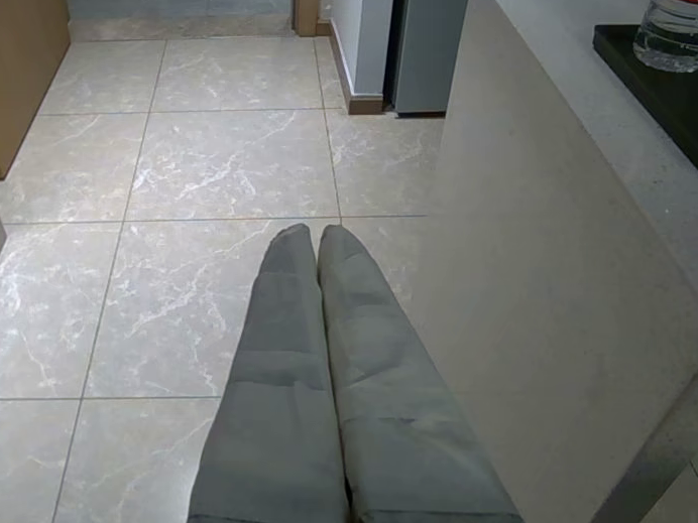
How far is it from point x=533, y=286 over to point x=152, y=8 (metres)? Digits only. 2.64
Point x=576, y=478 and point x=152, y=8: how much farther off is the second one (metres)? Digits only. 2.23
Find the depth of point x=269, y=117. (in metres) Digits only. 2.19
